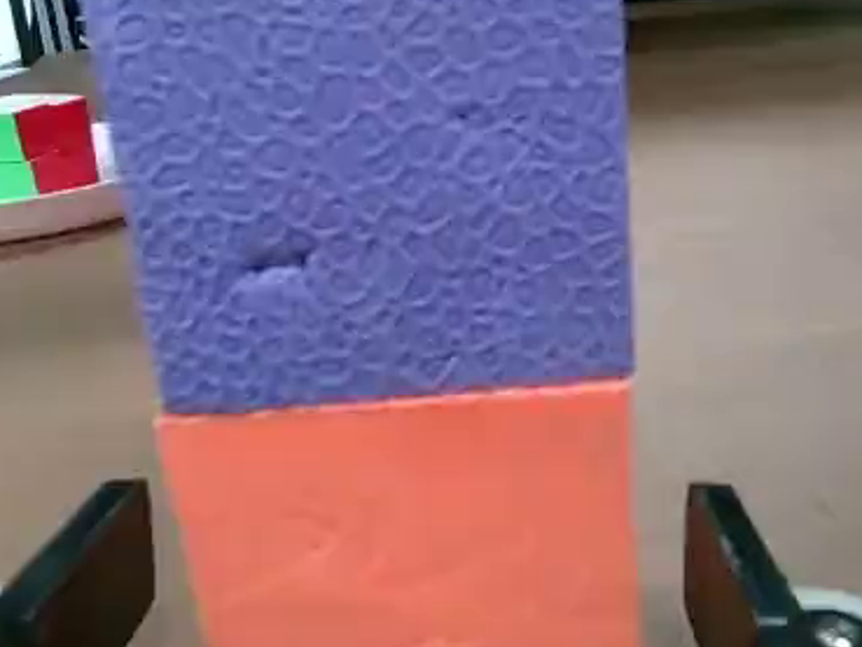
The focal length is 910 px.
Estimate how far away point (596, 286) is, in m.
0.108
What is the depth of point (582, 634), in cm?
11.9
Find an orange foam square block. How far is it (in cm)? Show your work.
Pixel: (414, 564)
Opposite edges: (194, 585), (633, 564)
Span in pixels = √((633 − 194)² + (585 − 564)²) = 440 px
Real span ≈ 5.7 cm
Depth = focal length × real span ÷ span in pixels = 910 × 5.7 ÷ 440 = 11.8 cm
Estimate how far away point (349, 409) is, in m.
0.111
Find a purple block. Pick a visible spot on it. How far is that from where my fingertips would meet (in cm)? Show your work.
Where the fingertips would meet: pixel (425, 496), depth ≈ 15.6 cm
Purple block: pixel (367, 85), depth ≈ 10.1 cm
Ahead = object depth − fingertip depth = 10.1 − 15.6 = -5.5 cm
Right of the fingertips ≈ -0.4 cm
Down from the fingertips ≈ -6.4 cm
Straight-line distance = √(ahead² + right² + down²) = √((-5.5)² + (-0.4)² + (-6.4)²) = 8.4 cm
